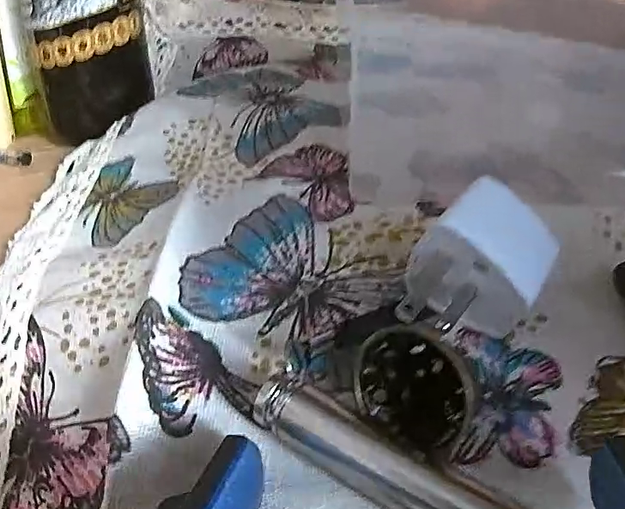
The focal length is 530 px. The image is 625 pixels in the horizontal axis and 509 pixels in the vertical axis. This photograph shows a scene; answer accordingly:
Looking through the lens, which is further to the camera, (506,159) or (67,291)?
(506,159)

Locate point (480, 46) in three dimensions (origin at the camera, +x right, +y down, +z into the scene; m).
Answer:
(0.052, -0.070, 0.159)

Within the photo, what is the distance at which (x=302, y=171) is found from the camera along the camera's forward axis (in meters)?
0.223

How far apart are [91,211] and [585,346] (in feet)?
0.639

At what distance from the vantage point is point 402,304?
162 millimetres

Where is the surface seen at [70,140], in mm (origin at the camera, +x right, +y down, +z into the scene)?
(-142, -67, 279)

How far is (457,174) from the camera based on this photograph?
0.648 feet

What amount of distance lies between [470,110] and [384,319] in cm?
8.1

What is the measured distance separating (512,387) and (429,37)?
0.112 meters

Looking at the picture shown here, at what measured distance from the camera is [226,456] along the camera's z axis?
9.6cm

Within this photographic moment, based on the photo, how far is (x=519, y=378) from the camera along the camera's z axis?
0.138 metres

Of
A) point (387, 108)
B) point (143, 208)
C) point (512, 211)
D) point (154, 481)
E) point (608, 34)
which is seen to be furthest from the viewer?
point (608, 34)

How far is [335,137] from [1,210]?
6.87 inches

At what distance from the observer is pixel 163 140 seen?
0.251 meters

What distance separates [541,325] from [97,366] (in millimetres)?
135

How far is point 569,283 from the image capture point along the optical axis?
6.61 inches

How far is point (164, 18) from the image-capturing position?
29.9 cm

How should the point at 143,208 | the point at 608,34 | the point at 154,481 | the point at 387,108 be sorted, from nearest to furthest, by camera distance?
the point at 154,481, the point at 387,108, the point at 143,208, the point at 608,34

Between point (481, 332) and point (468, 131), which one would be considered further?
point (468, 131)

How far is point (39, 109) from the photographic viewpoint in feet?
0.975

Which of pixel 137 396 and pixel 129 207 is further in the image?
pixel 129 207

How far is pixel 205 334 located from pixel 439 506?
8.4cm

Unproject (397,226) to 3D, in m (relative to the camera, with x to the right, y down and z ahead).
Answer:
(0.030, -0.010, 0.190)
